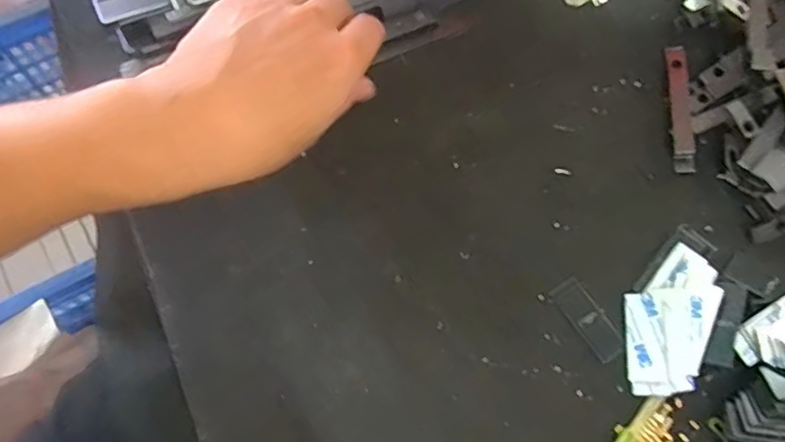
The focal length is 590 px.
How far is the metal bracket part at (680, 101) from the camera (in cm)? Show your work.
Opposite edges: (675, 46), (685, 173)
Real span: about 8.7 cm
Span in pixels = sqrt((685 - 675)^2 + (173 - 46)^2) = 127 px
Distance = focal length * real span / span in pixels = 590 * 8.7 / 127 = 40.4 cm
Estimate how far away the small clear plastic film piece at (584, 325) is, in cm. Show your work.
Opposite edges: (560, 284), (619, 356)
Real span: about 5.5 cm
Span in pixels = sqrt((619 - 560)^2 + (356 - 284)^2) = 93 px
Distance = focal length * real span / span in pixels = 590 * 5.5 / 93 = 34.9 cm
